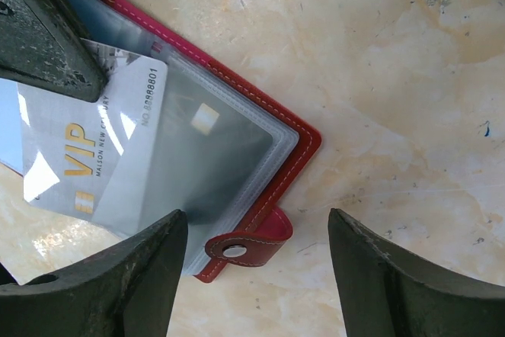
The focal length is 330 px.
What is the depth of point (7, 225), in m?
0.187
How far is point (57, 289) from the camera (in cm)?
6.1
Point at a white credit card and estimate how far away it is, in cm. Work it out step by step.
Position in the image: (87, 140)
Edges: (21, 126), (153, 146)
Apparent span = √((153 - 21)² + (146 - 126)²) = 134 px
Physical span ≈ 5.5 cm
Distance = focal length × physical span / apparent span = 330 × 5.5 / 134 = 13.5 cm
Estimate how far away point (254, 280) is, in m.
0.179
